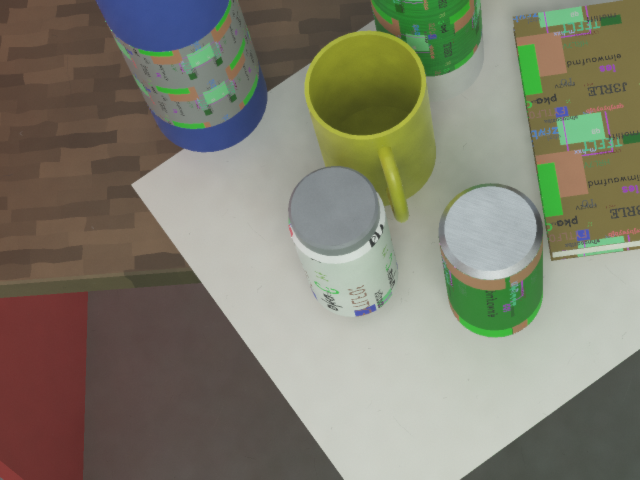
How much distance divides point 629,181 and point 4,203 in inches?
18.11

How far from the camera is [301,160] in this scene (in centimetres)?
118.8

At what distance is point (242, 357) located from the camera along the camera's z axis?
1936 mm

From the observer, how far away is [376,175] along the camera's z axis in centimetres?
111.6

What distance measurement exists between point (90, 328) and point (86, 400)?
0.092 m

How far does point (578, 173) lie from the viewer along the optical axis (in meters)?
1.137

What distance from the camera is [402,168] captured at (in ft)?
3.667

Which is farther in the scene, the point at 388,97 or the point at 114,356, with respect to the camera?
the point at 114,356

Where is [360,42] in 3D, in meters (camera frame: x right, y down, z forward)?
(0.028, -0.135, 1.103)

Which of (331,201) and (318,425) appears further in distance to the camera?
(318,425)

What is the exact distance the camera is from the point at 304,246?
3.410 ft

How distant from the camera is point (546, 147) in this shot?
1.148m

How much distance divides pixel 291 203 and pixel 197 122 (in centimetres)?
15.2

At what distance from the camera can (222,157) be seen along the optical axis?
1197 mm

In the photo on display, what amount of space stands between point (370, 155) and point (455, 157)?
108mm

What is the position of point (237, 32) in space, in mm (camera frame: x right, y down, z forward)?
(-56, -141, 1097)

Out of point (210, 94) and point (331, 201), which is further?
point (210, 94)
